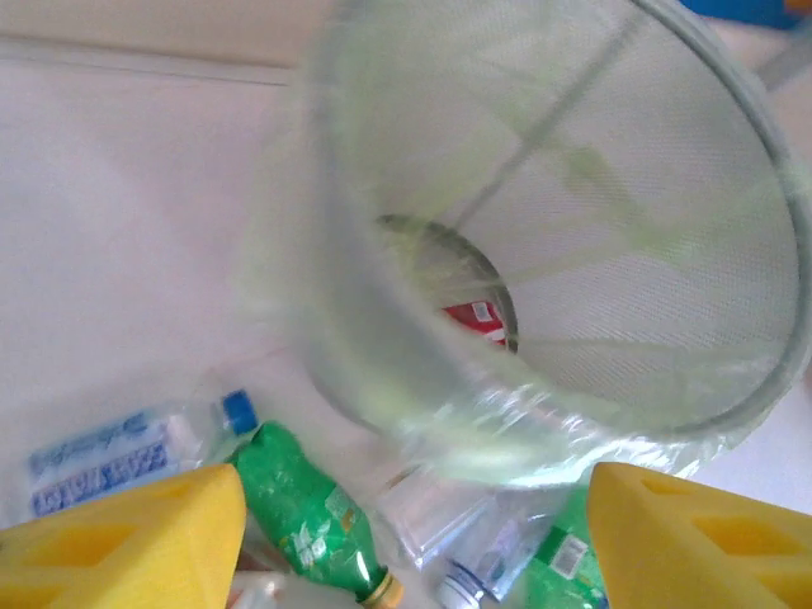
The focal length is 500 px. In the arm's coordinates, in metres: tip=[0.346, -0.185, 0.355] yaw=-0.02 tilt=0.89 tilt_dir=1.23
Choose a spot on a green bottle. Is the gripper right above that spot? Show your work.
Green bottle: at (302, 510)
Spot straight below the gripper: (269, 500)
Offset right in the image ≈ 0.022 m
Offset up in the image ≈ -0.007 m
Image right, in the arm's axes = (cos(yaw), sin(yaw)) = (cos(-0.02), sin(-0.02)) = (1.000, -0.020)
Image up, in the arm's axes = (-sin(yaw), cos(yaw)) = (0.020, 1.000)
Move = offset right × image right + offset up × image up = 0.022 × (1.000, -0.020) + (-0.007) × (0.020, 1.000) = (0.022, -0.007) m
Target = tip + move = (0.346, -0.185) + (0.022, -0.007) = (0.368, -0.192) m
Distance to move = √(0.022² + (-0.007)²) = 0.023 m
Lined up (within 0.02 m)? 0.023 ≥ 0.02, so no
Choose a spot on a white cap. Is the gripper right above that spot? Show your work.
White cap: at (449, 584)
Spot straight below the gripper: (269, 500)
Offset right in the image ≈ 0.141 m
Offset up in the image ≈ -0.061 m
Image right, in the arm's axes = (cos(yaw), sin(yaw)) = (cos(-0.02), sin(-0.02)) = (1.000, -0.020)
Image up, in the arm's axes = (-sin(yaw), cos(yaw)) = (0.020, 1.000)
Move = offset right × image right + offset up × image up = 0.141 × (1.000, -0.020) + (-0.061) × (0.020, 1.000) = (0.140, -0.064) m
Target = tip + move = (0.346, -0.185) + (0.140, -0.064) = (0.486, -0.249) m
Distance to move = √(0.140² + (-0.064)²) = 0.154 m
Lined up (within 0.02 m)? 0.154 ≥ 0.02, so no
